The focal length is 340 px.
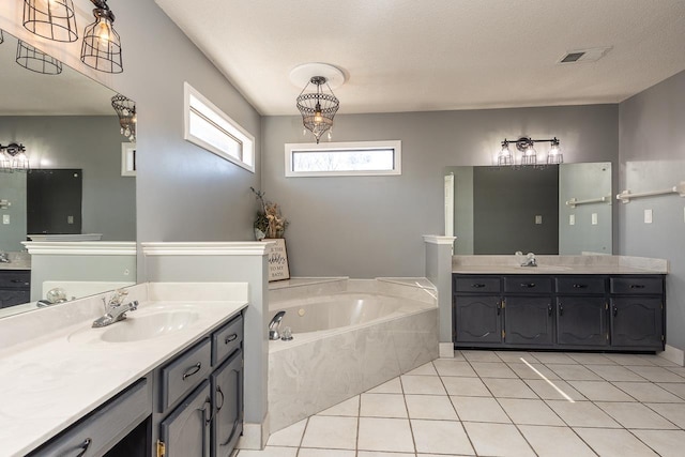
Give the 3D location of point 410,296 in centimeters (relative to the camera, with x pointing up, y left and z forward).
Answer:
(-73, -73, 364)

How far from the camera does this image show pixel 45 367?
1008 millimetres

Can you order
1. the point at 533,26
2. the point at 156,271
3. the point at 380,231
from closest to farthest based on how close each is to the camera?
the point at 156,271 < the point at 533,26 < the point at 380,231

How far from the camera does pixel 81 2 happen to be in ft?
5.01

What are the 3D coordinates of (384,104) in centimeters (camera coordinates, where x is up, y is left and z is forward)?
(135, -46, 369)

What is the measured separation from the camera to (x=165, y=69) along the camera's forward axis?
6.95ft

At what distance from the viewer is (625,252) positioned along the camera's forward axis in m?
3.62

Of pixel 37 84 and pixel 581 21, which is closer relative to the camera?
pixel 37 84

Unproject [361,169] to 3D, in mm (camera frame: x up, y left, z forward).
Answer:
(692, -220, 3992)

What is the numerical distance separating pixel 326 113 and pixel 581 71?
225 centimetres

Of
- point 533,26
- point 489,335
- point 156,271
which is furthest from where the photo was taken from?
point 489,335

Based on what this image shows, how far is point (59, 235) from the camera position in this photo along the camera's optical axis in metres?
1.42

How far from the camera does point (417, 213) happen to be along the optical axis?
3.95 meters

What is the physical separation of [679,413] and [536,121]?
2.89 meters

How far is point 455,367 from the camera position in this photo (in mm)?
3033

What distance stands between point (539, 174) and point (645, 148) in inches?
36.6

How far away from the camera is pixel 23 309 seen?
1240mm

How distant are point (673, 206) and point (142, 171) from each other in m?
4.20

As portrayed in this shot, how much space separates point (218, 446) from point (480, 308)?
104 inches

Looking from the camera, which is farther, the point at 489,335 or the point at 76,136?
the point at 489,335

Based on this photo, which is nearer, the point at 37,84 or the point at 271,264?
the point at 37,84

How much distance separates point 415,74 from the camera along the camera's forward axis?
2.99 metres

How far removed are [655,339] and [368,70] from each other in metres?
3.64
